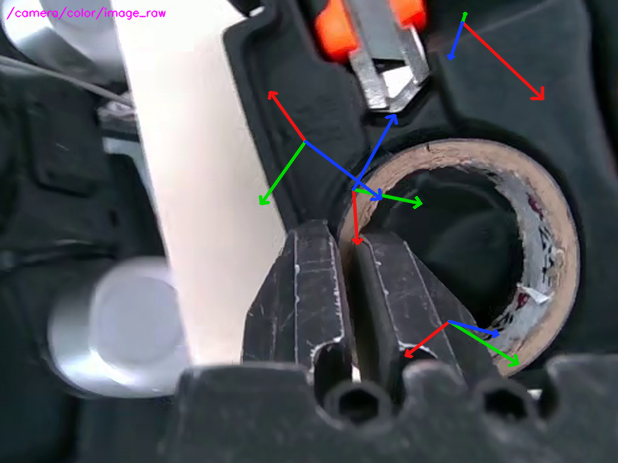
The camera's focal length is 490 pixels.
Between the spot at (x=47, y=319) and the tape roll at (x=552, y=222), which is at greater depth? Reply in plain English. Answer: It's the spot at (x=47, y=319).
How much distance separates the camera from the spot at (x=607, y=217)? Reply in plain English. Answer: About 98 millimeters.
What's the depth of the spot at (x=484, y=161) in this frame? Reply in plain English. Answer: Around 103 millimeters.
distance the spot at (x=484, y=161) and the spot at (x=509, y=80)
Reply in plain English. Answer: It comes to 19 millimeters.
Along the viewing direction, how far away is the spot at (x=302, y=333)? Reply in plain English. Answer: I'd say 63 millimeters.
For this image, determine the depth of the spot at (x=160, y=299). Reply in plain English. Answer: About 297 millimeters.
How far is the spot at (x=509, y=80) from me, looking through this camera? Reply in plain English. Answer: It's 105 millimeters away.
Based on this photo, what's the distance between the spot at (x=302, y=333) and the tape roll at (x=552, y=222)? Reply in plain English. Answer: 65 millimeters or so.
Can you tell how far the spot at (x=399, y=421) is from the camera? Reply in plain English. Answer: 49 millimeters, roughly.
